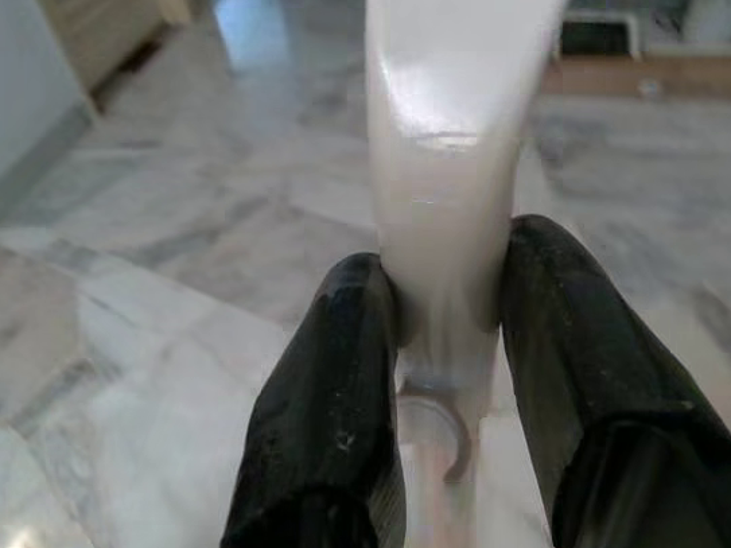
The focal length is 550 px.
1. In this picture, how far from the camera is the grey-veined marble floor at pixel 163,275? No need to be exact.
Roughly 111 cm from the viewpoint.
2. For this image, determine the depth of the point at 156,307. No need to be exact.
Its depth is about 105 cm.
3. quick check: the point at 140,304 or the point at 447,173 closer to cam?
That's the point at 447,173.
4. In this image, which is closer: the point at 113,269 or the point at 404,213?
Pretty sure it's the point at 404,213.
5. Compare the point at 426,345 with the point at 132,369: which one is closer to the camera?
The point at 426,345 is closest.
